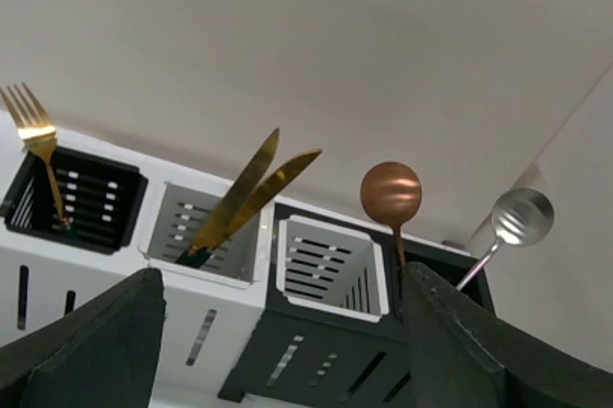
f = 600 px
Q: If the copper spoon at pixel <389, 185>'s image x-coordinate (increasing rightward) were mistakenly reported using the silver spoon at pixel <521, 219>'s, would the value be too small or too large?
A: Too large.
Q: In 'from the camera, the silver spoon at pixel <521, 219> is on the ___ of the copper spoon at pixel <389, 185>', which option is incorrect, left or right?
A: Left.
